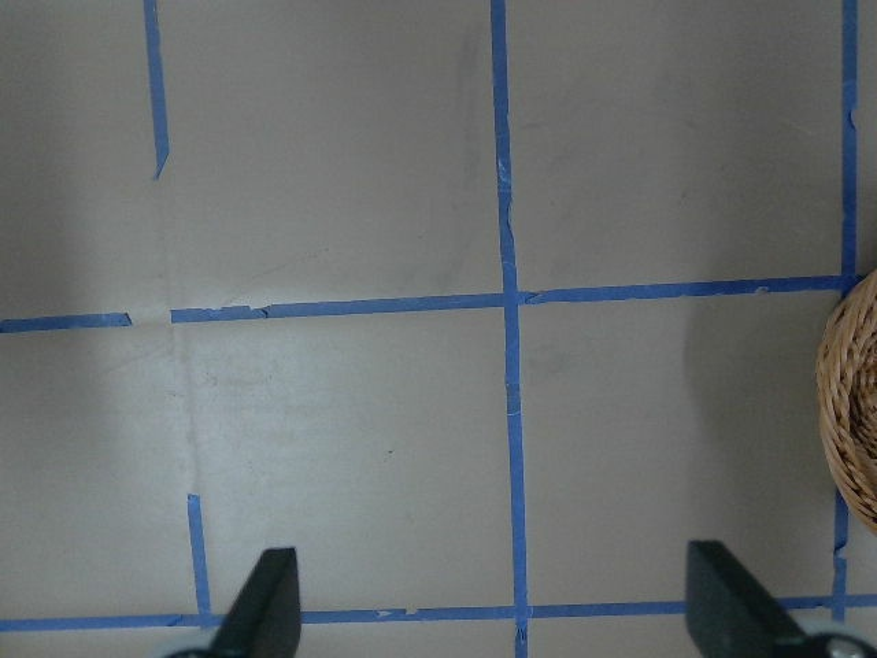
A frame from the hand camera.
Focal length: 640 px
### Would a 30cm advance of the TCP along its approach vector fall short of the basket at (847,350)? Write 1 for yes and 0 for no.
0

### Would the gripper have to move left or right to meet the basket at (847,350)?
Right.

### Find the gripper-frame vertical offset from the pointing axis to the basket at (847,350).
Up: 2.1cm.

